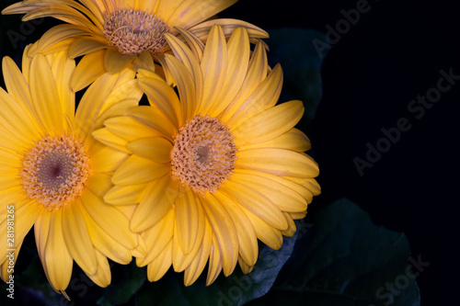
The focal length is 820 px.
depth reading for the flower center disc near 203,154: 30.6 centimeters
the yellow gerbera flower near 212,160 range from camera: 30.4 centimeters
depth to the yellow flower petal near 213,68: 28.4 centimeters
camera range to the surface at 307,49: 35.7 centimeters
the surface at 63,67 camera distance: 27.7 centimeters
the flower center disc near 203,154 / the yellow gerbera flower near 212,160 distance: 0.4 centimeters
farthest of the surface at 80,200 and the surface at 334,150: the surface at 334,150
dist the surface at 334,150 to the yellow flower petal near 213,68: 15.1 centimeters
